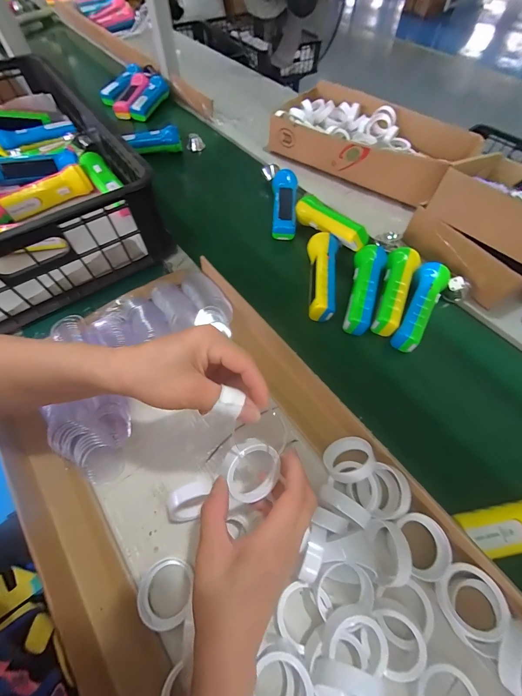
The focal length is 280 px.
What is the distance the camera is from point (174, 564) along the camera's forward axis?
295 millimetres

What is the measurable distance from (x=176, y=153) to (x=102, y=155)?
0.643 feet

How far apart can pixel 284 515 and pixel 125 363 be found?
160mm

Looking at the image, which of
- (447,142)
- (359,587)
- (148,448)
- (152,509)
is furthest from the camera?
(447,142)

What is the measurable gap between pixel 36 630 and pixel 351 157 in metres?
0.81

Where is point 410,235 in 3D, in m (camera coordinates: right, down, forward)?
(0.274, -0.205, 0.516)

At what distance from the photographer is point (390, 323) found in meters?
0.41

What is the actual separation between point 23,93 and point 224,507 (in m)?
0.94

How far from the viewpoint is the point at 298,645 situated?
0.26 meters

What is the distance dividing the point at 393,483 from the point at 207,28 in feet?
7.45

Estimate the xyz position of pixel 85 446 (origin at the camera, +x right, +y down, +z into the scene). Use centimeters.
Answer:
(-20.6, 11.5, 33.2)

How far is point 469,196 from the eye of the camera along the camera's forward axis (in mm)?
432

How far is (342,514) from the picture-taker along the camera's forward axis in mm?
275

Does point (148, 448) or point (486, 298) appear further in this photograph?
point (486, 298)

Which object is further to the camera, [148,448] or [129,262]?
[129,262]

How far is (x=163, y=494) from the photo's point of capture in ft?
1.08

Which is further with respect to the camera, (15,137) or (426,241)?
(15,137)

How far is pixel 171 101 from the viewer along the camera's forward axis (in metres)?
0.81

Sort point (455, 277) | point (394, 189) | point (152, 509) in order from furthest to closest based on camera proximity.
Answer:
point (394, 189), point (455, 277), point (152, 509)

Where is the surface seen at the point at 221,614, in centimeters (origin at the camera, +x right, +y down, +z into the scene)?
(-2.5, 16.9, 18.0)

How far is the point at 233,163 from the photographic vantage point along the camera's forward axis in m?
0.69

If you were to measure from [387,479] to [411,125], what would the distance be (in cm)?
76.5

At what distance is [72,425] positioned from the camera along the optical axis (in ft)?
1.10
